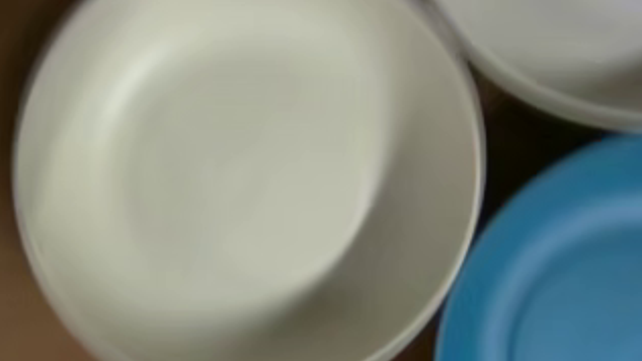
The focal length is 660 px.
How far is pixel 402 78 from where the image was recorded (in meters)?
0.316

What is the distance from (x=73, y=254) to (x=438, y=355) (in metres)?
0.172

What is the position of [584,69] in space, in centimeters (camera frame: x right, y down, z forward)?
(12.1, -5.1, 34.1)

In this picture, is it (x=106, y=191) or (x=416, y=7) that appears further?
(x=106, y=191)

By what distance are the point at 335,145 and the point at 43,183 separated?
0.142 meters

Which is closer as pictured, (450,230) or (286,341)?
(450,230)

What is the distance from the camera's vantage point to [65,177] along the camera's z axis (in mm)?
303

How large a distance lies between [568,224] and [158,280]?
0.196m

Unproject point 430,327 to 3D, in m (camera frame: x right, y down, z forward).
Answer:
(0.052, 0.072, 0.326)

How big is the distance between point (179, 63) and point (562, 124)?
18.6cm

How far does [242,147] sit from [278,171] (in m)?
0.022

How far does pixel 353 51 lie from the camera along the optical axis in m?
0.326

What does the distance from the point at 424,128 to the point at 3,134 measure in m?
0.216

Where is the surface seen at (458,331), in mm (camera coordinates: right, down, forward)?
(60, 67, 299)

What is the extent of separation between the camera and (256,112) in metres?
0.336

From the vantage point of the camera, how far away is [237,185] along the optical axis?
1.087 feet

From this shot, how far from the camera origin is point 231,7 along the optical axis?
0.322 m

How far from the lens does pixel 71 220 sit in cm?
30.2

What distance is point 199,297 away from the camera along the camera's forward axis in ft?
1.068

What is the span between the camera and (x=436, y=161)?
0.315m

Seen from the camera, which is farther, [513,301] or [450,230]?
[513,301]
